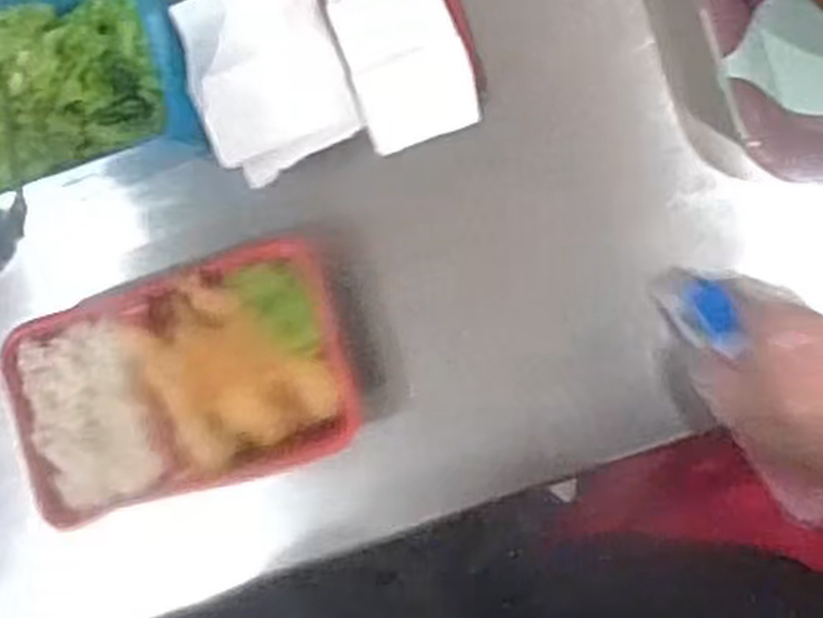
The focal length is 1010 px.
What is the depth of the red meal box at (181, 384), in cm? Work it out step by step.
Opposite edges: (18, 435), (348, 333)
Actual size ~ 23.4 cm
Size in the image = sqrt((348 - 18)**2 + (435 - 333)**2) = 345 px
Distance from the camera = focal length * actual size / size in the image = 1010 * 23.4 / 345 = 68.5 cm
